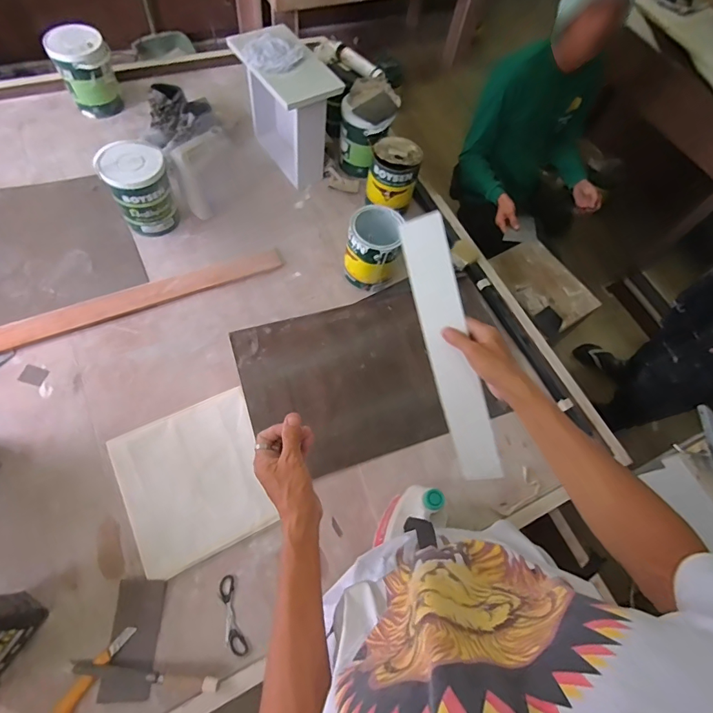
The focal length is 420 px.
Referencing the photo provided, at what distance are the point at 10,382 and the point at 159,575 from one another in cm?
64.0

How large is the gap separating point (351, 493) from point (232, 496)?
0.287 metres

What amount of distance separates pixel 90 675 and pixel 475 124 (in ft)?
6.001

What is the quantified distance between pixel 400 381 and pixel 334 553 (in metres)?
0.488

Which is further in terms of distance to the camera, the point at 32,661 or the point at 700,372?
the point at 700,372

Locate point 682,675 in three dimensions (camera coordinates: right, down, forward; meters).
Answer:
(0.156, 0.152, 0.201)

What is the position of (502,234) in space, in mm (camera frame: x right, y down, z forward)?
(490, -410, 1411)

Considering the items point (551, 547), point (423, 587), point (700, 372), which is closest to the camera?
point (423, 587)

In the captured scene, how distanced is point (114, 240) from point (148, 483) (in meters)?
0.787

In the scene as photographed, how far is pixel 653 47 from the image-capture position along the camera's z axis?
56.81 inches

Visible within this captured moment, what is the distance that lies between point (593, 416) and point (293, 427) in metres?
1.007

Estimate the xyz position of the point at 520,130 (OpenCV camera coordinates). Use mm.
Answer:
(577, -796, 1485)

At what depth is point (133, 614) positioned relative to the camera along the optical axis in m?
0.883

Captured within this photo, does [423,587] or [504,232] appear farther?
[504,232]

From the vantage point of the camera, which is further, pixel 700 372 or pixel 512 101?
pixel 512 101

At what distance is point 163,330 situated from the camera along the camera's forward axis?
1.174 metres

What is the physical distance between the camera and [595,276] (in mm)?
1935

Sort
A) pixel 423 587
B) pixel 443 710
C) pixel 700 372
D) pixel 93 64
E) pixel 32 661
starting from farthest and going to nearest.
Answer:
pixel 93 64 > pixel 700 372 > pixel 32 661 > pixel 423 587 > pixel 443 710

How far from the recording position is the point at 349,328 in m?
1.225

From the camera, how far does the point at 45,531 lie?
960 millimetres

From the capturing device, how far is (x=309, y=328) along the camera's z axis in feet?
3.903

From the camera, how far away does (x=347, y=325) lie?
48.37 inches

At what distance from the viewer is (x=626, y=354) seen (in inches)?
69.64
